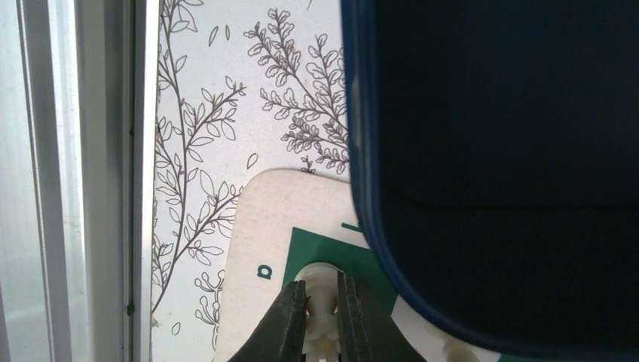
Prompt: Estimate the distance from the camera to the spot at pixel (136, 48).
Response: 9.7 centimeters

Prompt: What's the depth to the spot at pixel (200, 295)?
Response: 11.9 centimeters

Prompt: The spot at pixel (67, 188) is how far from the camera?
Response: 11.1 centimeters

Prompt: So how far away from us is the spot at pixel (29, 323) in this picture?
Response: 13.3 centimeters

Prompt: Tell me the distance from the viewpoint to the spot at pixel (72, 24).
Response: 9.5 centimeters

